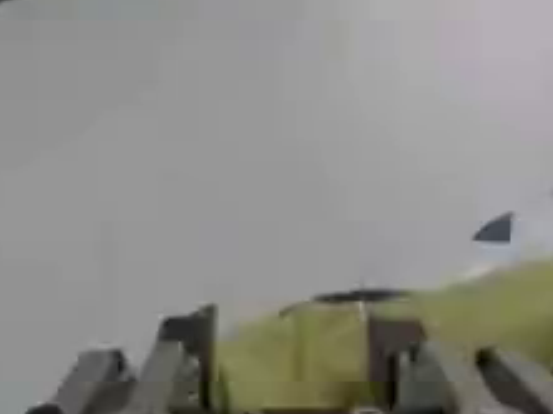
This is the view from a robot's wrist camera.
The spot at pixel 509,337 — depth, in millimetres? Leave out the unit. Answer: 245
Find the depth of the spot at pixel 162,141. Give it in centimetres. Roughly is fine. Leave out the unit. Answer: 40
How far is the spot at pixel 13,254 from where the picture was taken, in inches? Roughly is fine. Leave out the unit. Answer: 14
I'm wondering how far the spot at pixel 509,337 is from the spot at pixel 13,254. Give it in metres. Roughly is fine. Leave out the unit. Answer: 0.21
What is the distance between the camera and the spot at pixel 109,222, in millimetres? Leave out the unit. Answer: 359
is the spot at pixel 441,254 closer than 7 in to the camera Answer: Nope
